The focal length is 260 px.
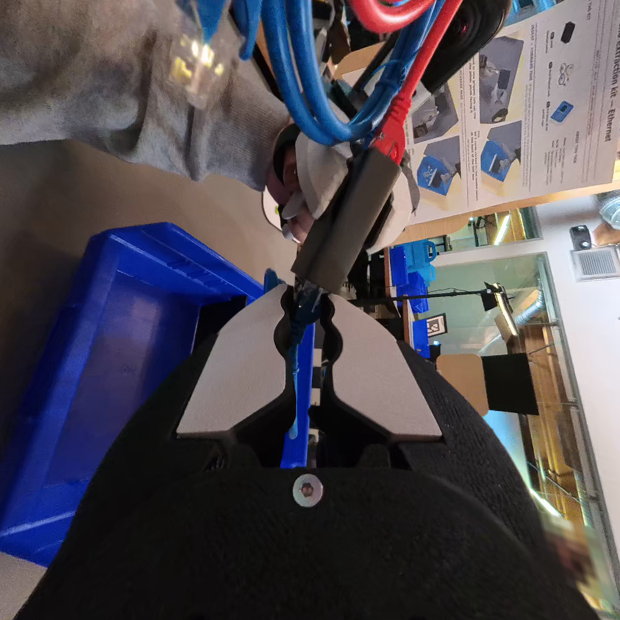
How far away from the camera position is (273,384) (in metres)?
0.077

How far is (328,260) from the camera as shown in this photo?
0.347ft

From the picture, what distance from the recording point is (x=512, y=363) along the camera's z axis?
4.309ft

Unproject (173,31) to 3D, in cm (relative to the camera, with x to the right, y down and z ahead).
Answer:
(-8.5, -17.5, 16.3)

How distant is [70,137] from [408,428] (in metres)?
0.293

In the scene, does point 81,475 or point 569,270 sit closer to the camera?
point 81,475

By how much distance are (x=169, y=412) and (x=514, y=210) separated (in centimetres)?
518.9

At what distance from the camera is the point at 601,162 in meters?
0.441

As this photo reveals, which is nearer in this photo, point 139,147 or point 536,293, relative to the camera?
point 139,147

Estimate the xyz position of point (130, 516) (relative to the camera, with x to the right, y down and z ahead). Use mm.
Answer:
(-34, 39, 49)

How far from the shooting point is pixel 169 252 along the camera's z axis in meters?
0.229

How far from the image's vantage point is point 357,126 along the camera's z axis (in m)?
0.104

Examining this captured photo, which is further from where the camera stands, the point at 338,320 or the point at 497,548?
the point at 338,320

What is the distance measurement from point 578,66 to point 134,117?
2.135ft

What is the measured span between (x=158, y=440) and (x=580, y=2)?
741mm

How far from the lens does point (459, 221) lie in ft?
1.723

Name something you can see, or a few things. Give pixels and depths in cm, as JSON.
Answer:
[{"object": "block", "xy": [345, 214], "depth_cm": 10.5}, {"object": "small plug", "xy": [303, 302], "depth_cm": 11.6}, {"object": "worktop", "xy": [100, 188], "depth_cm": 24.9}, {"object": "blue bin", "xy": [134, 302], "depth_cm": 26.7}]

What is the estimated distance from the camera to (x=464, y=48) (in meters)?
0.153
